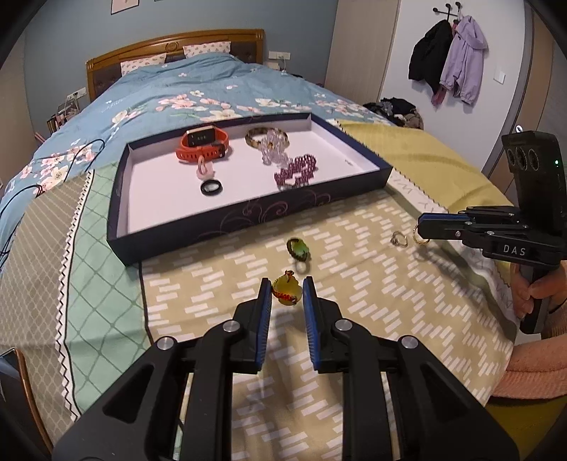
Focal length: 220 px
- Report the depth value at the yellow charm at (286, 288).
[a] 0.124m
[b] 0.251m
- a
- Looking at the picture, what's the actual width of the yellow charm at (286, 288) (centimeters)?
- 1.6cm
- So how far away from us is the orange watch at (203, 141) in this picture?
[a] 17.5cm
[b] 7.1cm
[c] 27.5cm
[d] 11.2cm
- c
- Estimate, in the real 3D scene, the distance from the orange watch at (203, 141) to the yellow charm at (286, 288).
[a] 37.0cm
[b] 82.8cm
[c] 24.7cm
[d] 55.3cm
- c
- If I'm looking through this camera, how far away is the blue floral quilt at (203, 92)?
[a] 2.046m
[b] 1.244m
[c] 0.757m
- c
